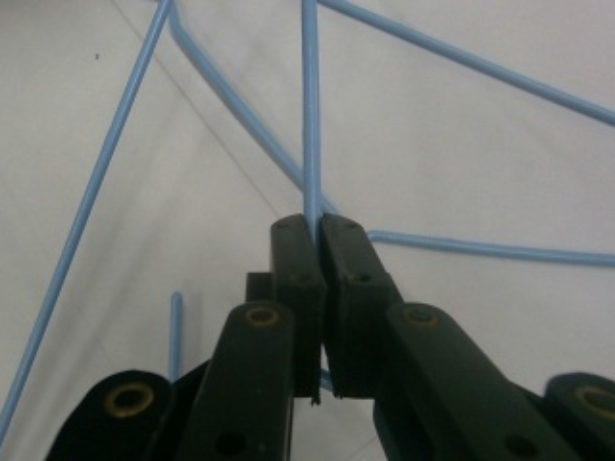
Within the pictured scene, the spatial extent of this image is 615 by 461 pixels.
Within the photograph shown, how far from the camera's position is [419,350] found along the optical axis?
65 mm

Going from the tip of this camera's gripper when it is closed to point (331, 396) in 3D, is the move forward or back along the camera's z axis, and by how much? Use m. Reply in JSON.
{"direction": "forward", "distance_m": 0.051}

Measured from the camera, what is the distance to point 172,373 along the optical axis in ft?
0.54

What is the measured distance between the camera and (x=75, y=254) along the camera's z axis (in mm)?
175

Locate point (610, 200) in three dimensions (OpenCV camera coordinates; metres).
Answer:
(0.124, -0.012, 0.182)

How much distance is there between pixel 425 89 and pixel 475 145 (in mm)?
33

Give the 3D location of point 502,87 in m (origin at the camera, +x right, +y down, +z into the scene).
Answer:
(0.086, -0.064, 0.192)

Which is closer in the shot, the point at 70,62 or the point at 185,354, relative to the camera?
the point at 185,354

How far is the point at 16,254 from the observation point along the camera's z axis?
0.17m

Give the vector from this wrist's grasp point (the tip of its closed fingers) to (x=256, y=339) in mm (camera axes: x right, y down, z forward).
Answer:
(-8, 11, -48)

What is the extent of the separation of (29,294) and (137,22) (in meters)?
0.14

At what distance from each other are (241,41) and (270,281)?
0.504ft

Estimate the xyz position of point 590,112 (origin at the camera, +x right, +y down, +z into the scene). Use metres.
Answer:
(0.122, -0.051, 0.189)

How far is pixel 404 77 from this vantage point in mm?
193

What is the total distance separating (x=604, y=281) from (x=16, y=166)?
0.846 ft

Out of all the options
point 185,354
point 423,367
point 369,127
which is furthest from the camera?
point 369,127

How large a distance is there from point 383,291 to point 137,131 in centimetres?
15.5

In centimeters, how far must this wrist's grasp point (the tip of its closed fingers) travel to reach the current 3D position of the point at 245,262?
6.8

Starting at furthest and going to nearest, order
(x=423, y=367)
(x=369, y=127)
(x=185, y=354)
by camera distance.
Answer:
(x=369, y=127) → (x=185, y=354) → (x=423, y=367)

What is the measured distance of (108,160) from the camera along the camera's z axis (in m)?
0.18

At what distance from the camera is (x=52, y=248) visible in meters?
0.17

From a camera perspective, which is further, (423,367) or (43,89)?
(43,89)

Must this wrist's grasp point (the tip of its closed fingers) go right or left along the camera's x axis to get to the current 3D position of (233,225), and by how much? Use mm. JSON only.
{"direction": "left", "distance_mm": 32}

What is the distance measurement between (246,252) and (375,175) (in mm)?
64

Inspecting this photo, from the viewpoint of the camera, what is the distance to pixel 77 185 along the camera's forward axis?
0.18 metres

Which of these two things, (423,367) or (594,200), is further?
(594,200)

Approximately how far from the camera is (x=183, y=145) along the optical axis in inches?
7.32
